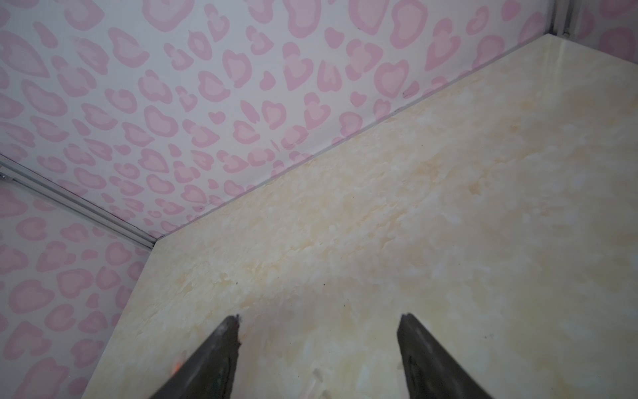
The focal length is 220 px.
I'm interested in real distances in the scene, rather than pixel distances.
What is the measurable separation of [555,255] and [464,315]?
109 millimetres

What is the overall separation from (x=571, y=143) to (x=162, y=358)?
0.735 m

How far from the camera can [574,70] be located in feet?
1.104

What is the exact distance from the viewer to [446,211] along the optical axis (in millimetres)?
313

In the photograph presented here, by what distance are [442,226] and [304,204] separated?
0.262 m

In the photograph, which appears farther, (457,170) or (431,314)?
(457,170)

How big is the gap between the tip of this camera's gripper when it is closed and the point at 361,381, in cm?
22.1

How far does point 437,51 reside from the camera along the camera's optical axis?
44.7 cm

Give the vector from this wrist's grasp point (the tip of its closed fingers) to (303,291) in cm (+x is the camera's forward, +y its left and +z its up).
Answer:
(26.5, 2.1, -8.7)

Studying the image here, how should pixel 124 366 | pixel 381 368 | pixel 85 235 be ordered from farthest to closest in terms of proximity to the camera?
pixel 85 235
pixel 124 366
pixel 381 368

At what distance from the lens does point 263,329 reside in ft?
1.175

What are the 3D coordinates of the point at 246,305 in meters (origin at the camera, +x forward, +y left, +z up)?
(0.402, 0.128, -0.176)

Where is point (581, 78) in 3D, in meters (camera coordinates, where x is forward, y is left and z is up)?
(0.323, -0.383, 0.166)

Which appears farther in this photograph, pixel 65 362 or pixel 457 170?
pixel 65 362

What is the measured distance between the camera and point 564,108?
1.021ft

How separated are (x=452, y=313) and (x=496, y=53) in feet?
1.630

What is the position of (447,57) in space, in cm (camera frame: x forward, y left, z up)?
(45.6, -26.6, 27.3)

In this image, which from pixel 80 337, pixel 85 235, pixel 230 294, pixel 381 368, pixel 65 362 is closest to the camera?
pixel 381 368

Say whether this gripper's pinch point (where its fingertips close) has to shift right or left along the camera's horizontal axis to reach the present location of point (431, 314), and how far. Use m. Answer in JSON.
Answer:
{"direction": "right", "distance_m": 0.133}

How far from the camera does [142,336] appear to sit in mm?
506

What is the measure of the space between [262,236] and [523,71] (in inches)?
22.09

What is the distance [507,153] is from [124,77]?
70.1cm

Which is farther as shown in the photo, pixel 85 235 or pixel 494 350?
pixel 85 235

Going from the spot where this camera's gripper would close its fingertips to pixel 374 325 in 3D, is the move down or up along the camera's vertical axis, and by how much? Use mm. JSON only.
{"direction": "down", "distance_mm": 96}

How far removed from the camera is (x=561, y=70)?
0.347 metres

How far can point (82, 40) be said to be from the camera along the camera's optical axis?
41.2 centimetres

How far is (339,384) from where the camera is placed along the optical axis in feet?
0.866
